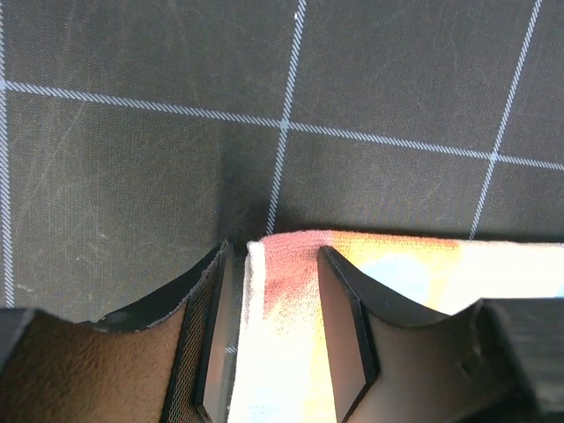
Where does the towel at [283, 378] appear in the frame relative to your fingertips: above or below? below
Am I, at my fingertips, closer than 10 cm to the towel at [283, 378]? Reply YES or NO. YES
